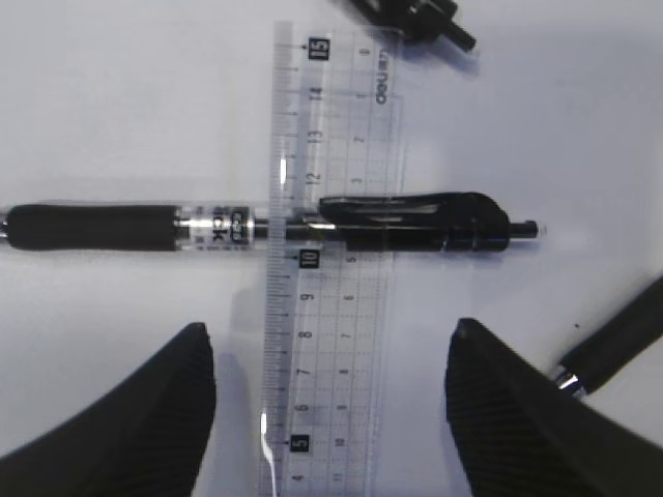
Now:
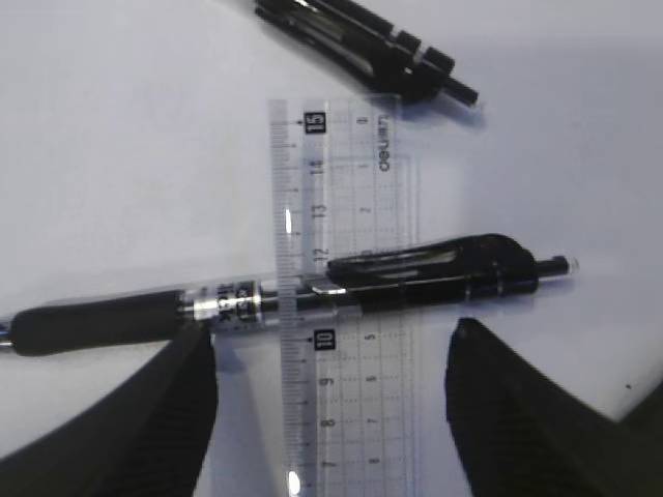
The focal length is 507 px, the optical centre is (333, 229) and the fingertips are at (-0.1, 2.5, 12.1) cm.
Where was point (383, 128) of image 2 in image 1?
[384, 62]
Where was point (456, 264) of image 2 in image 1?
[438, 216]
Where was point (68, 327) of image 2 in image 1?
[65, 226]
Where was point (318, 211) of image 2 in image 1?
[314, 137]
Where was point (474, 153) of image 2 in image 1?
[465, 100]
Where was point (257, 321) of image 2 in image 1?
[248, 244]
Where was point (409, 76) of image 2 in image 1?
[414, 14]
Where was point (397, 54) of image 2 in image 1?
out of view
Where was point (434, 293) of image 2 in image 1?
[414, 240]
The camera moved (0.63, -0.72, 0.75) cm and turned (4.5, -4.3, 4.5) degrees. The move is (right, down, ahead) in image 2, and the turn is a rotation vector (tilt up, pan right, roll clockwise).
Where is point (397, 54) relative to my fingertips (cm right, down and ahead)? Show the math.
Match in image 1: out of view, so can't triangulate
Depth ≈ 12.2 cm
Right of the camera = (x - centre x) × depth / focal length = (397 - 333) × 12.2 / 507 = 1.5 cm
Down from the camera = (y - centre y) × depth / focal length = (54 - 229) × 12.2 / 507 = -4.2 cm
From the fingertips = (right, down, depth) - fingertips = (1.5, -4.2, 12.2) - (-0.1, 2.5, 12.1) = (1.6, -6.7, 0.1) cm
Between the fingers? no
